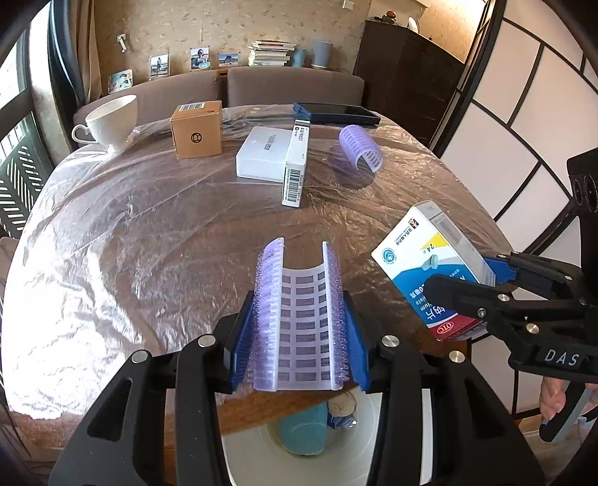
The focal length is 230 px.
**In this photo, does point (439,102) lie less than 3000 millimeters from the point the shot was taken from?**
Yes.

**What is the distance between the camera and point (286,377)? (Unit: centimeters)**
Roughly 7 centimeters.

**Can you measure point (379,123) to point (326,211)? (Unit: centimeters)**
About 29 centimeters, straight-line.

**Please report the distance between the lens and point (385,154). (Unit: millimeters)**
307 millimeters from the camera.

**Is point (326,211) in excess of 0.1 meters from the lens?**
Yes.

